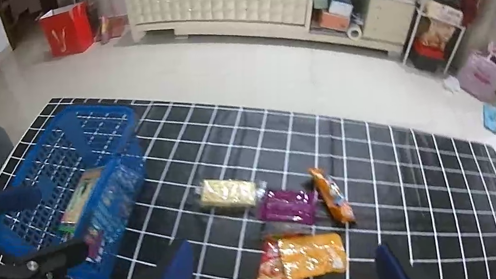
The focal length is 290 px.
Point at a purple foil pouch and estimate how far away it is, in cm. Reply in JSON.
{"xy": [281, 207], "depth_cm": 39.2}
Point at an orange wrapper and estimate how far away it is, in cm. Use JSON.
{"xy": [338, 207], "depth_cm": 41.1}
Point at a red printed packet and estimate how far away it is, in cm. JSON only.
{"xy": [271, 278], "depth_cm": 35.4}
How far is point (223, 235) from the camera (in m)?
0.393
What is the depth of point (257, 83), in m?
1.323
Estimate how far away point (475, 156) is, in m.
0.521
